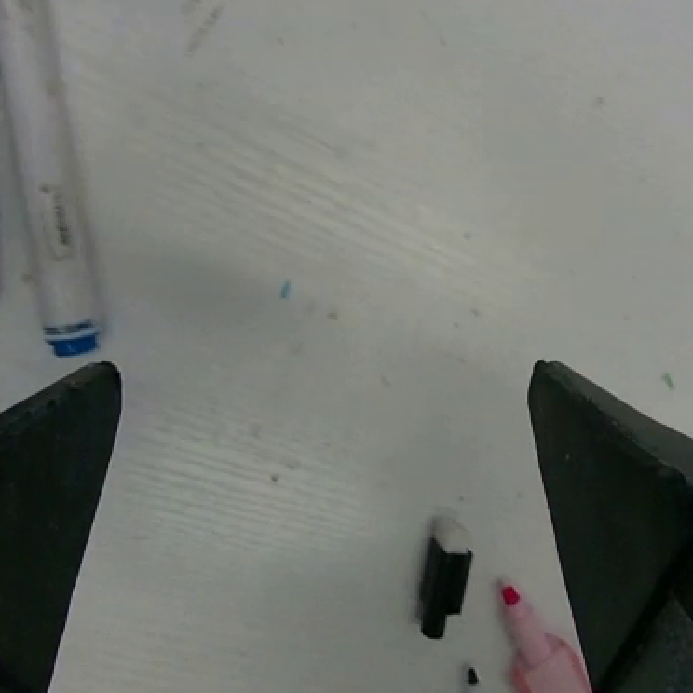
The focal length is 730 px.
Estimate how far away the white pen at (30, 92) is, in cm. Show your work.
Physical size ~ 1.6 cm
Edges: (6, 97), (62, 87)
Size in pixels = sqrt((62 - 6)**2 + (97 - 87)**2) = 57 px
Distance = focal length * physical size / size in pixels = 730 * 1.6 / 57 = 20.5 cm
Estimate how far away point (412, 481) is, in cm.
25.9
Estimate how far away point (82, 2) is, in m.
0.212
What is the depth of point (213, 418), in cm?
23.6
